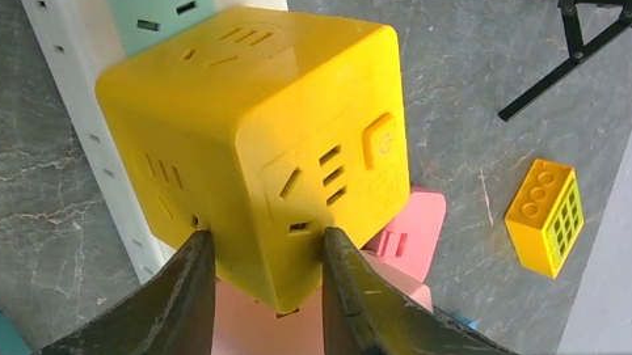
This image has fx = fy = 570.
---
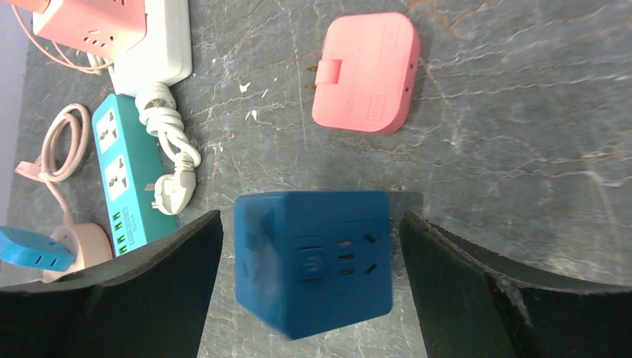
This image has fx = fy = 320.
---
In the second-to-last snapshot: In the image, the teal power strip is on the left.
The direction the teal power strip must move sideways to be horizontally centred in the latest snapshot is right.
